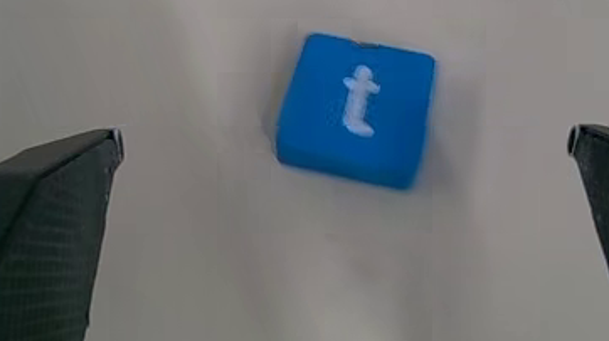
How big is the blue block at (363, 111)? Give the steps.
Actual size ≈ 3.2 cm
Edge pixels: (286, 96), (426, 124)
Size in the image = √((426 − 286)² + (124 − 96)²) = 143 px
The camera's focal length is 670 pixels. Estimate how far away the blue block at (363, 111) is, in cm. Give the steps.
Distance = focal length × actual size / size in the image = 670 × 3.2 / 143 = 15.0 cm
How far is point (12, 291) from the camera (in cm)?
6.5
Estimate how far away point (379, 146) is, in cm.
14.5
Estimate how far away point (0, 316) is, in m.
0.06
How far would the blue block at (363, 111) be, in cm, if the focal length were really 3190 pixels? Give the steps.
Distance = focal length × actual size / size in the image = 3190 × 3.2 / 143 = 71.4 cm
